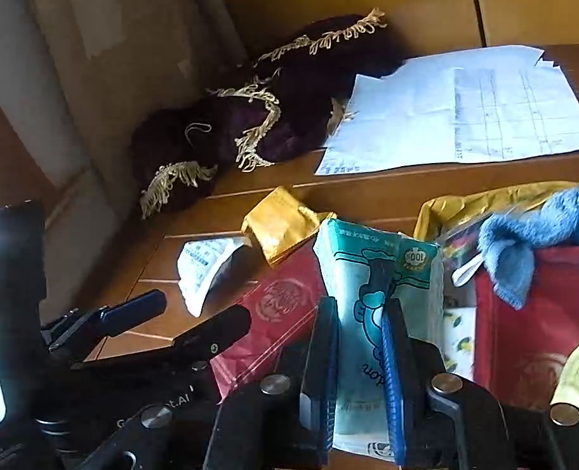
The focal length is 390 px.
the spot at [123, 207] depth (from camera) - 20 in.
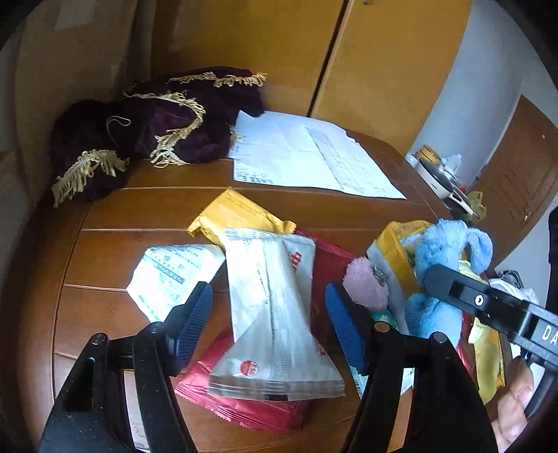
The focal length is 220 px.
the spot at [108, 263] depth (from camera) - 6 in.
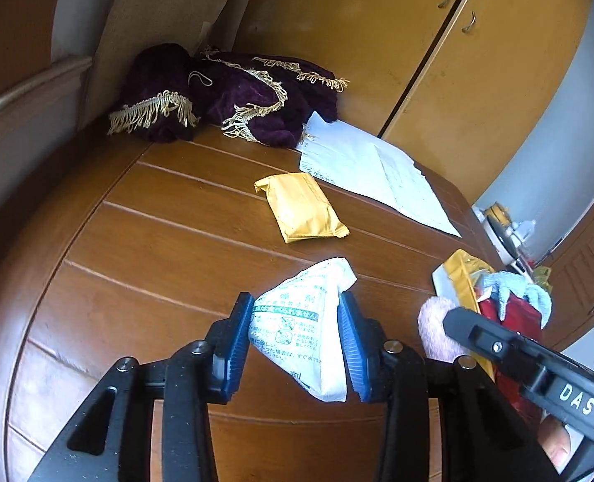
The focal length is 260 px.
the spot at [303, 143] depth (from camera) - 14 in.
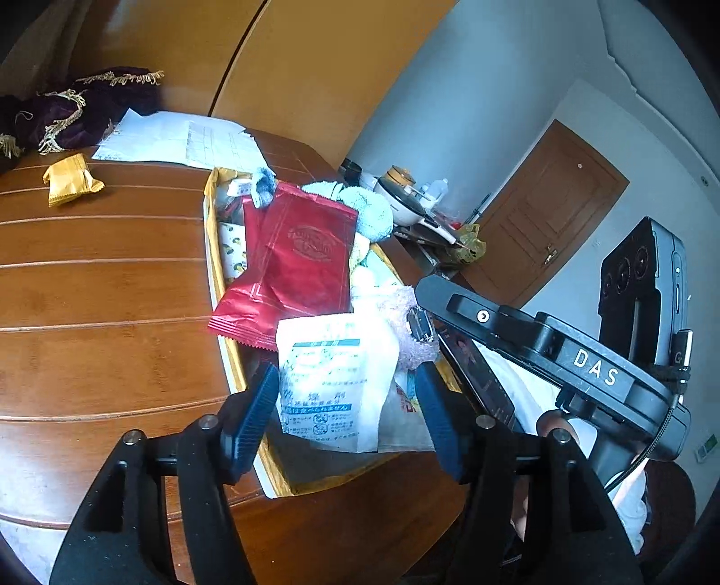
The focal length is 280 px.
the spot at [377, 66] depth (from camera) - 22 in.
